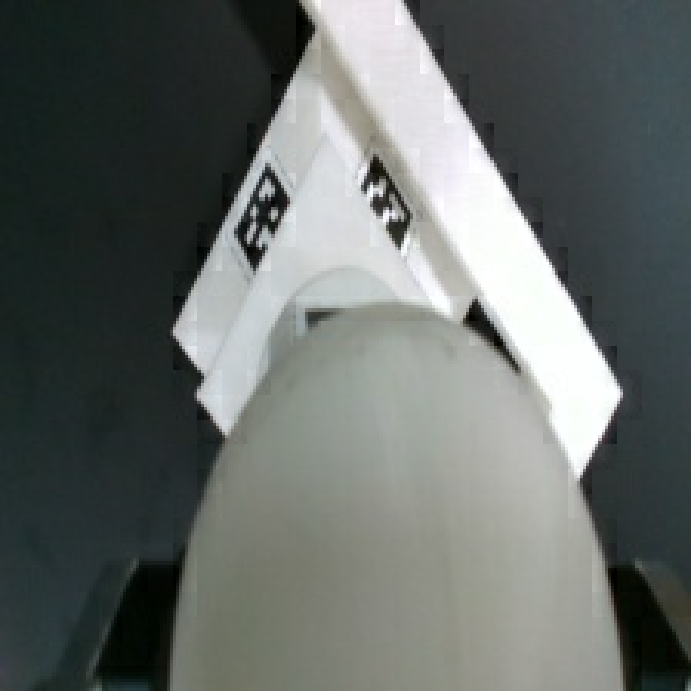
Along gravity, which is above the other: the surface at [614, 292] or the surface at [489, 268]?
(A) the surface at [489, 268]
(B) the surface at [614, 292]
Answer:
A
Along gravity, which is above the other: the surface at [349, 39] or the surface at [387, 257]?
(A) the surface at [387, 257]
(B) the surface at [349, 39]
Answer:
A
